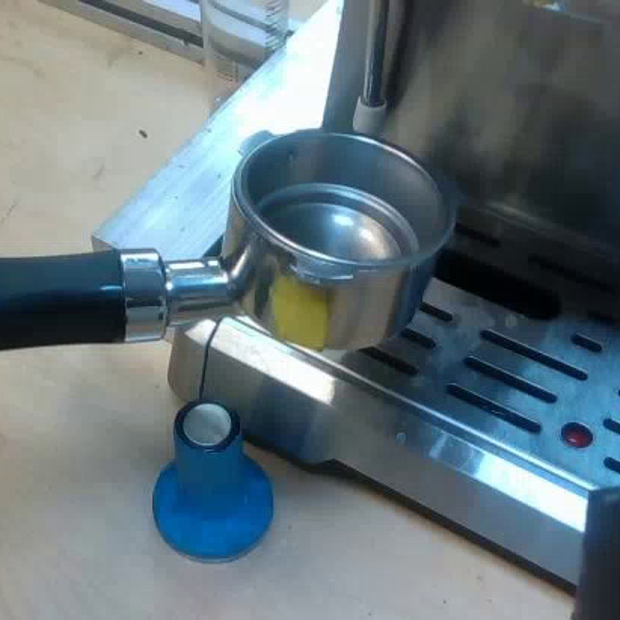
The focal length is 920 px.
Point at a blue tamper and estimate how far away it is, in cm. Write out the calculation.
Position in the image: (211, 491)
Endpoints: (164, 468), (274, 502)
Span in the image = √((274 − 164)² + (502 − 468)²) = 115 px
True span ≈ 4.8 cm
Depth = focal length × true span / span in the image = 920 × 4.8 / 115 = 38.4 cm
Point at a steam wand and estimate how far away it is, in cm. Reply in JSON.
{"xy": [374, 64], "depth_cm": 38.4}
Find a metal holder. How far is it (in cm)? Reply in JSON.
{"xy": [344, 227], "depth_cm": 27.4}
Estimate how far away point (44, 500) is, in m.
0.399
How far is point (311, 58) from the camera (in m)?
0.485
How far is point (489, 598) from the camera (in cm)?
36.5
